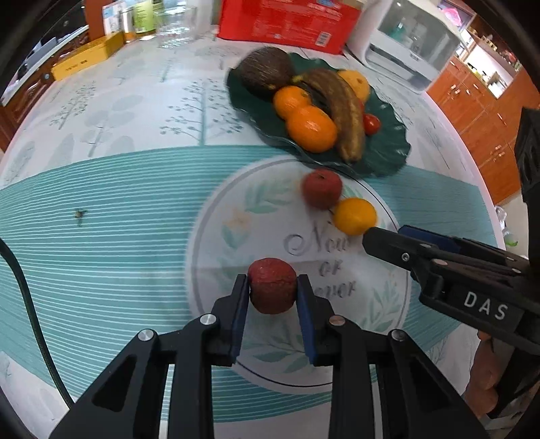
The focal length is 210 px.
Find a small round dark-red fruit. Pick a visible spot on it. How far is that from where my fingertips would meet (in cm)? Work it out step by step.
Where the fingertips would meet: pixel (268, 282), depth ≈ 13.1 cm
Small round dark-red fruit: pixel (321, 185), depth ≈ 15.1 cm
Forward = object depth - fingertip depth = 15.1 - 13.1 = 2.0 cm
Right of the fingertips ≈ 4.0 cm
Down from the fingertips ≈ -6.8 cm
Straight-line distance = sqrt(forward^2 + right^2 + down^2) = sqrt(2.0^2 + 4.0^2 + (-6.8)^2) = 8.1 cm
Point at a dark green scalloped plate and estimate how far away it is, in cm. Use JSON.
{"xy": [387, 150], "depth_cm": 21.0}
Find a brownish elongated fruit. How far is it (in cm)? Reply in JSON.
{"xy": [346, 110], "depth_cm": 16.9}
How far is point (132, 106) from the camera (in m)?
0.179
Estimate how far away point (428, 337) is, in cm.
15.1
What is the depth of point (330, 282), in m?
0.153
